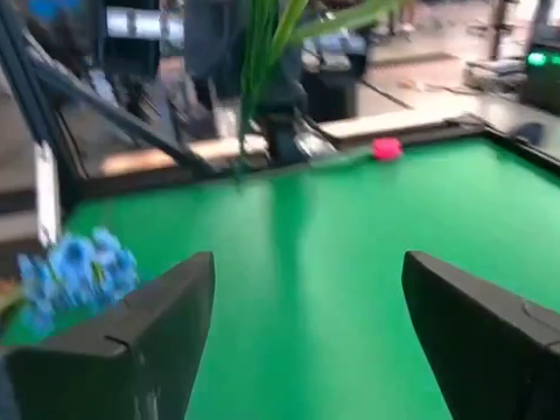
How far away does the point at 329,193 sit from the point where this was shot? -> About 23.3 inches
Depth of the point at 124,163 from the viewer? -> About 29.1 inches
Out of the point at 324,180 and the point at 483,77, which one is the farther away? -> The point at 483,77
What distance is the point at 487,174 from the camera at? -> About 23.5 inches
